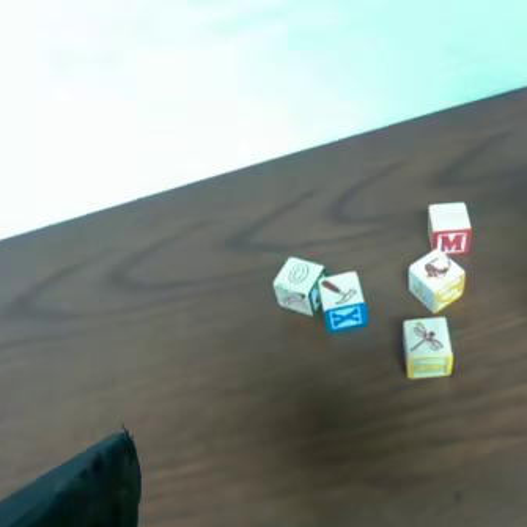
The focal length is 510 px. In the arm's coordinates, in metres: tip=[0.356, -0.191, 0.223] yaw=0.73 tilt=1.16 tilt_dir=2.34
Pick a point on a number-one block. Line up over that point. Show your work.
Number-one block: at (452, 236)
Going straight down, the gripper lands: below the image
Gap right in the image: about 0.074 m
Gap up in the image: about 0.255 m
Image right, in the arm's axes = (cos(yaw), sin(yaw)) = (cos(0.73), sin(0.73)) = (0.745, 0.667)
Image up, in the arm's axes = (-sin(yaw), cos(yaw)) = (-0.667, 0.745)
Move = gap right * image right + gap up * image up = 0.074 * (0.745, 0.667) + 0.255 * (-0.667, 0.745) = (-0.115, 0.239) m
Target = tip + move = (0.356, -0.191) + (-0.115, 0.239) = (0.241, 0.048) m
Length of the move = sqrt((-0.115)^2 + 0.239^2) = 0.265 m
Lined up before moving (within 0.02 m)? 0.265 >= 0.02, so no
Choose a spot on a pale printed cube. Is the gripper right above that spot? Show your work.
Pale printed cube: at (438, 276)
Going straight down, the gripper lands: below the image
Gap right in the image: about 0.057 m
Gap up in the image: about 0.212 m
Image right, in the arm's axes = (cos(yaw), sin(yaw)) = (cos(0.73), sin(0.73)) = (0.745, 0.667)
Image up, in the arm's axes = (-sin(yaw), cos(yaw)) = (-0.667, 0.745)
Move = gap right * image right + gap up * image up = 0.057 * (0.745, 0.667) + 0.212 * (-0.667, 0.745) = (-0.099, 0.196) m
Target = tip + move = (0.356, -0.191) + (-0.099, 0.196) = (0.257, 0.005) m
Length of the move = sqrt((-0.099)^2 + 0.196^2) = 0.220 m
Lined up (within 0.02 m)? 0.220 >= 0.02, so no
